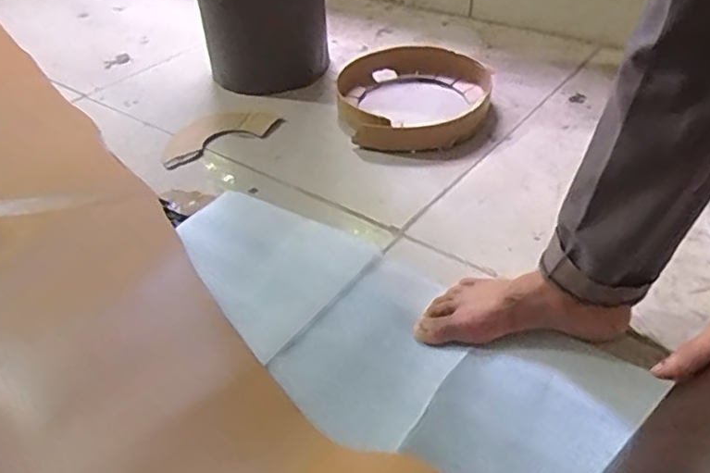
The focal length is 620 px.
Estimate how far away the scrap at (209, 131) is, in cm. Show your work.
Endpoints: (161, 161), (283, 118)
Actual span ~ 23.4 cm
Span in the image = sqrt((283 - 161)**2 + (161 - 118)**2) = 129 px
Distance = focal length * actual span / span in the image = 620 * 23.4 / 129 = 112.5 cm
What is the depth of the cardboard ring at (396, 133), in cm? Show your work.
Endpoints: (336, 98), (491, 98)
Actual span ~ 28.4 cm
Span in the image = 491 - 336 = 155 px
Distance = focal length * actual span / span in the image = 620 * 28.4 / 155 = 113.6 cm
